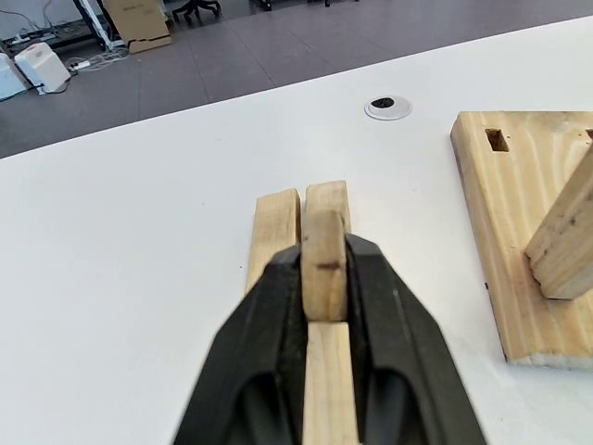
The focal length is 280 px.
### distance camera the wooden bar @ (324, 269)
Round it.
about 7cm

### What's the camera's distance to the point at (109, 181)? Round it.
about 28cm

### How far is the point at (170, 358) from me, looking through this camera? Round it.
about 17cm

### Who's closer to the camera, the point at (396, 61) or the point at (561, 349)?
the point at (561, 349)

